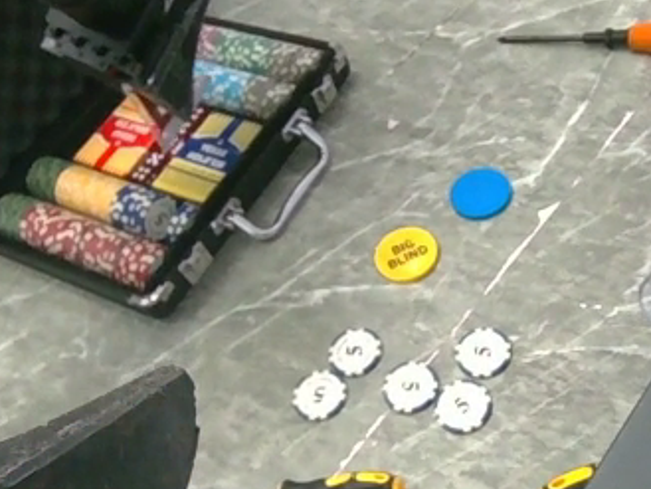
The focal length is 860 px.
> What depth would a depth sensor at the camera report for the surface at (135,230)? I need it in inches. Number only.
28.7
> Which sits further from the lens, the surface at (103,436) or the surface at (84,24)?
surface at (84,24)
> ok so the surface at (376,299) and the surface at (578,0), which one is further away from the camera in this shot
surface at (578,0)
